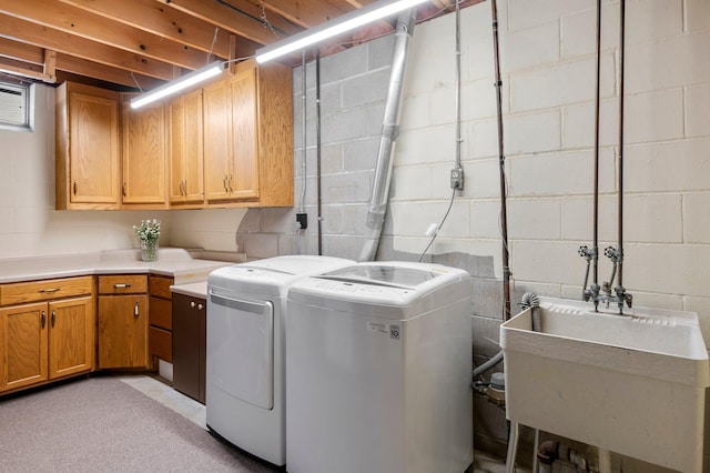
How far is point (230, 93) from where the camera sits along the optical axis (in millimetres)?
3203

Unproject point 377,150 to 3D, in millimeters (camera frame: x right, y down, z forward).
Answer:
(151, -573, 2686)

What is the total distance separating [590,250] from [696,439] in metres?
0.80

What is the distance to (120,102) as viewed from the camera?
3834 mm

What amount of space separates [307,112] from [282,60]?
0.45 meters

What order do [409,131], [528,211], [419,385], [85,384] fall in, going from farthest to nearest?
1. [85,384]
2. [409,131]
3. [528,211]
4. [419,385]

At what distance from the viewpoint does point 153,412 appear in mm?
2766

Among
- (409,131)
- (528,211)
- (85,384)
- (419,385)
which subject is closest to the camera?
(419,385)

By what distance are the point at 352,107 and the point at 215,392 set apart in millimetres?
2041

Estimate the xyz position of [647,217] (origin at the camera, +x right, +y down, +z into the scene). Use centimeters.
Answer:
(131, -9, 180)

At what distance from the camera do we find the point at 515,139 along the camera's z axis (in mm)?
2121

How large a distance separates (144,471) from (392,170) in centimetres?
220

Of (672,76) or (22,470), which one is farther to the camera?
(22,470)

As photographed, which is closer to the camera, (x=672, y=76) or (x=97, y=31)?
(x=672, y=76)

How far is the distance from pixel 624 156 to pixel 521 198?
0.48 m

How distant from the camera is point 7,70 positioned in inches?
124

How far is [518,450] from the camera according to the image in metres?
2.13

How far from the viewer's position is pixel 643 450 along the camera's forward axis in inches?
50.3

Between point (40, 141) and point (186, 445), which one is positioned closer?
point (186, 445)

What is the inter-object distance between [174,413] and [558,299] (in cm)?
252

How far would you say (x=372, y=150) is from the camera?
2.71m

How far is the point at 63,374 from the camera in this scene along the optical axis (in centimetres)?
315

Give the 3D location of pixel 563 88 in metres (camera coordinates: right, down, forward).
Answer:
(1.02, -0.73, 1.99)
